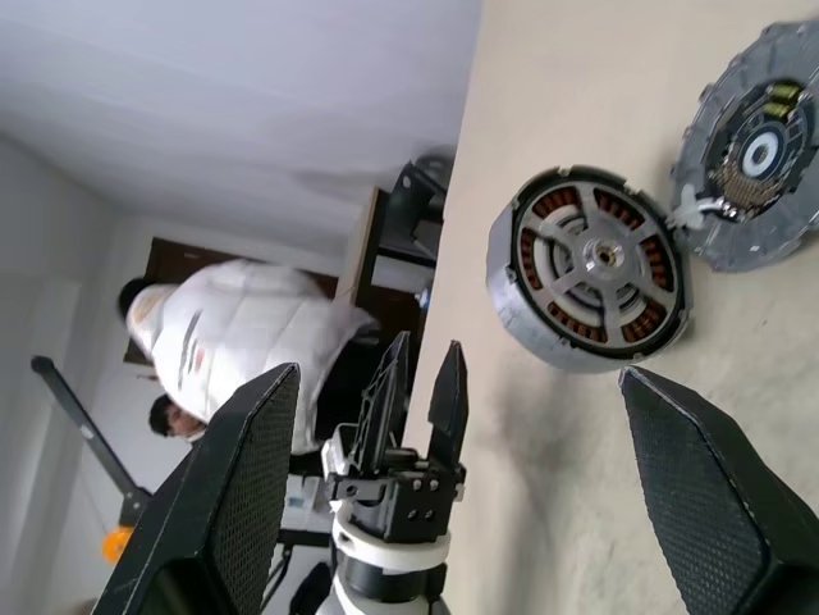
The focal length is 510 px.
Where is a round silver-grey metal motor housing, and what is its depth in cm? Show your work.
Position in the image: (590, 285)
Endpoints: (498, 313), (667, 228)
Apparent span = sqrt((667 - 498)^2 + (313 - 228)^2) = 189 px
Physical span ≈ 7.9 cm
Depth = focal length * physical span / apparent span = 510 * 7.9 / 189 = 21.3 cm
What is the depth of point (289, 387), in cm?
9.9
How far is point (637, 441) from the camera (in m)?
0.098
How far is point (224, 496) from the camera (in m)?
0.065
